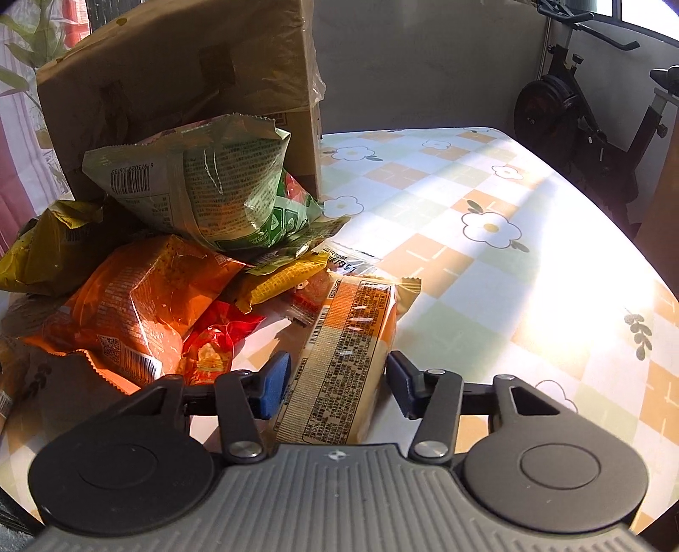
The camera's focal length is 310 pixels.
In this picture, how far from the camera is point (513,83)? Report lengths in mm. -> 1310 mm
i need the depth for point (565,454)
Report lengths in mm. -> 45 mm
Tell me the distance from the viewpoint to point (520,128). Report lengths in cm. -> 134.3 cm
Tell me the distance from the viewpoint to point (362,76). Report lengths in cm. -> 128.6 cm
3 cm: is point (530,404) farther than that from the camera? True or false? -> true
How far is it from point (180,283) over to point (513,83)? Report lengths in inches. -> 75.2 in
